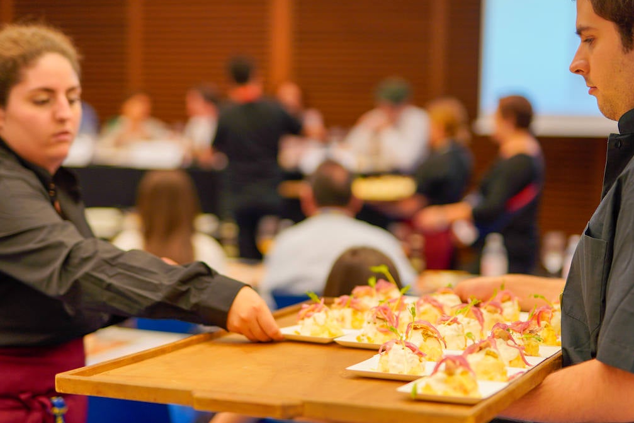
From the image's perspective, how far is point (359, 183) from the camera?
7281mm

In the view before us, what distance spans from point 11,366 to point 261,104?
5493mm

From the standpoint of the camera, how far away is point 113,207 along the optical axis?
7.74 m

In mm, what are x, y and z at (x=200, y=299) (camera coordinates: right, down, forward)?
(-225, 169, 1660)

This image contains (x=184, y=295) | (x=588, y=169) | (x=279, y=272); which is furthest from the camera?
(x=588, y=169)

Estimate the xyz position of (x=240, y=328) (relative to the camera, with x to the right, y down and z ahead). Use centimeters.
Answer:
(-15, 22, 164)

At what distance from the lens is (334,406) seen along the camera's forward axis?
1.18 metres

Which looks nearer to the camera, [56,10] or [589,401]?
[589,401]

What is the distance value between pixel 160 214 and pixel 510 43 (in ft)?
16.2

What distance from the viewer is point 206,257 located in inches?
149

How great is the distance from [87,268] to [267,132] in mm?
5486

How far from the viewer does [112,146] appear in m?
8.75

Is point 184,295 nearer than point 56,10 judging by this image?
Yes

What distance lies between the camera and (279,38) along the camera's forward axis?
9712 millimetres

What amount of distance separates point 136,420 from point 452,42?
736cm

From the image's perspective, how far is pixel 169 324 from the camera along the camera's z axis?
339 cm

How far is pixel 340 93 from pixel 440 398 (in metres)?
8.51

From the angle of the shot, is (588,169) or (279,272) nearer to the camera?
(279,272)

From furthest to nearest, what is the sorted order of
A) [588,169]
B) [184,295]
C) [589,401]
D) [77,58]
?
[588,169] → [77,58] → [184,295] → [589,401]

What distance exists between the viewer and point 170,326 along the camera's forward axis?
3406mm

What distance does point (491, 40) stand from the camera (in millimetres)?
7733

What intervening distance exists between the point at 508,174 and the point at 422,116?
3.02 m

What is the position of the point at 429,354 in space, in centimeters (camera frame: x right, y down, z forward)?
(19, 24, 143)
